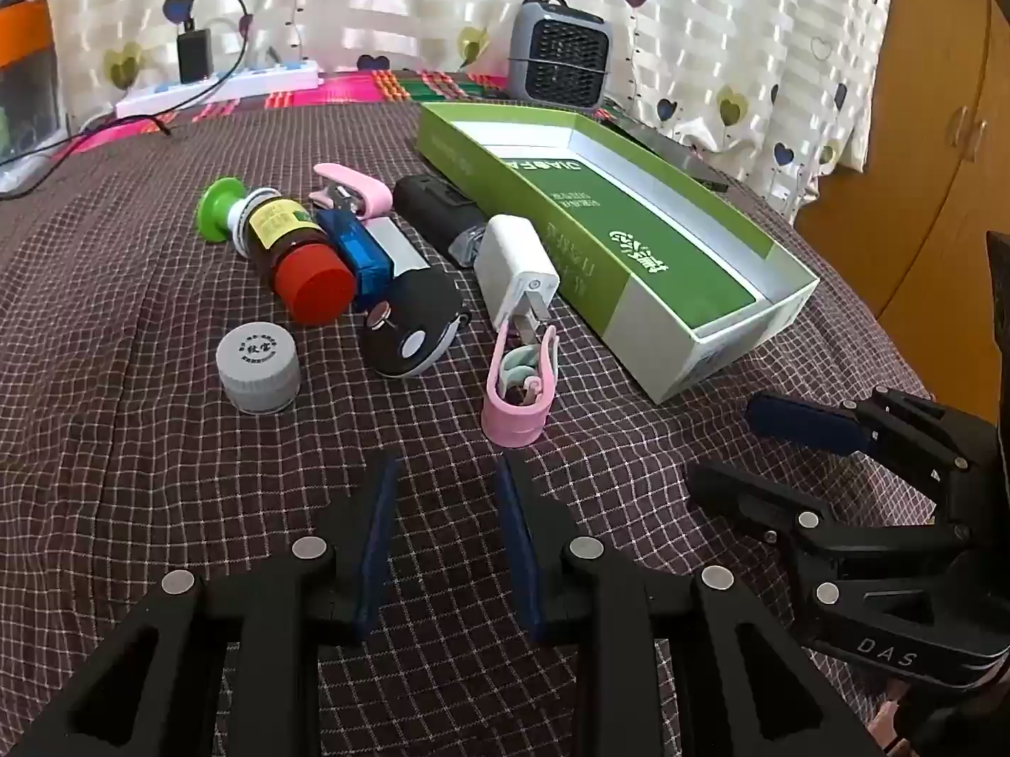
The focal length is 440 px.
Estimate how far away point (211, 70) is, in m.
0.402
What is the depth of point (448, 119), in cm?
28.5
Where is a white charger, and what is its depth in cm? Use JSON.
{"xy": [514, 265], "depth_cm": 15.7}
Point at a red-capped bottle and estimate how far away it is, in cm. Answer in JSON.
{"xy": [300, 265], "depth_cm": 15.0}
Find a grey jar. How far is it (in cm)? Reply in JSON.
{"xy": [258, 369], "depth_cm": 12.7}
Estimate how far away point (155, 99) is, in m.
0.366
